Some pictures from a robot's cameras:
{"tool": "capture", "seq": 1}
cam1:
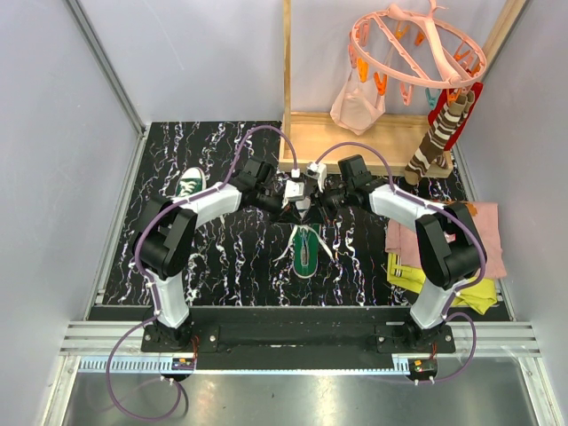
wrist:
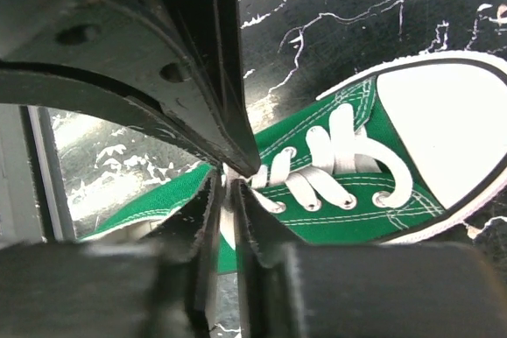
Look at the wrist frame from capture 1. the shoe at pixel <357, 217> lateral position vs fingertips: 2.6 inches right
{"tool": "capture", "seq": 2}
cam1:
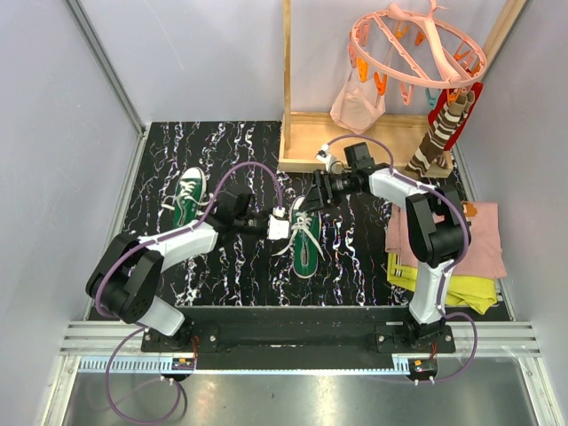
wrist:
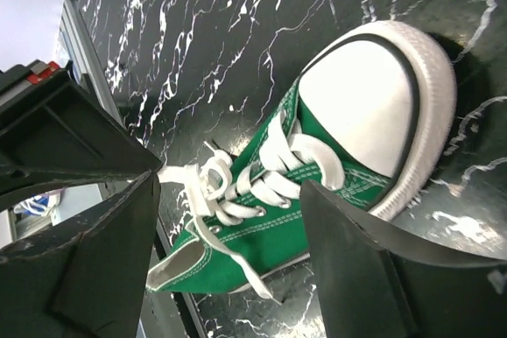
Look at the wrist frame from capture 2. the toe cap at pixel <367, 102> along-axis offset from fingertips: 1.3 inches
